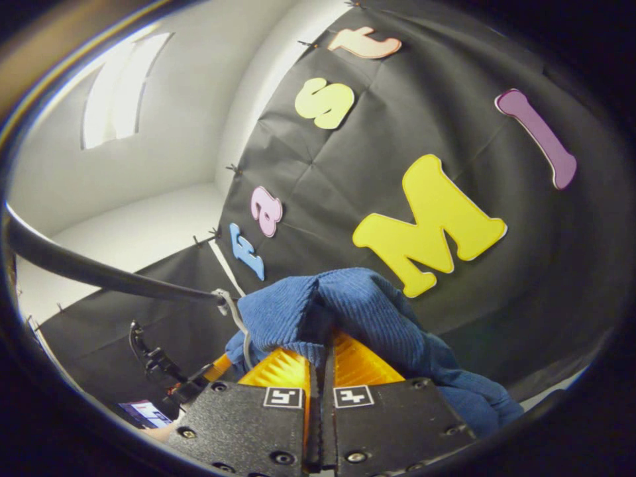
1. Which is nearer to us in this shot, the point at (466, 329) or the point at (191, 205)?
The point at (466, 329)
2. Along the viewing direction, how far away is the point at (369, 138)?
53.6 cm
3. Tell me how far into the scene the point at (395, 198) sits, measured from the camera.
52.3 cm
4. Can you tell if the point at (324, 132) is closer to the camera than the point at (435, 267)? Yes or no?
No
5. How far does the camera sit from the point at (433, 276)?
49.4 cm
